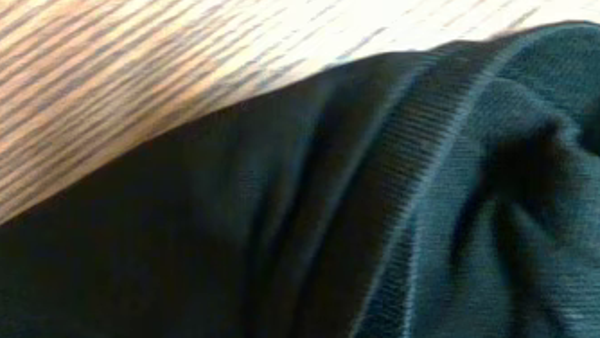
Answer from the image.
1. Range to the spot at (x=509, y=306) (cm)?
9.8 cm
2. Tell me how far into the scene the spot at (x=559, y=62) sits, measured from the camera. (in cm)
10.7 cm
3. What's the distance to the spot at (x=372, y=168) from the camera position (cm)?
10.7 cm
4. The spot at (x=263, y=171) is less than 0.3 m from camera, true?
yes
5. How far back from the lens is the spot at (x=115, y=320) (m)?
0.118 m
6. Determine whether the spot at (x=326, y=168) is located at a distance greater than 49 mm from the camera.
yes
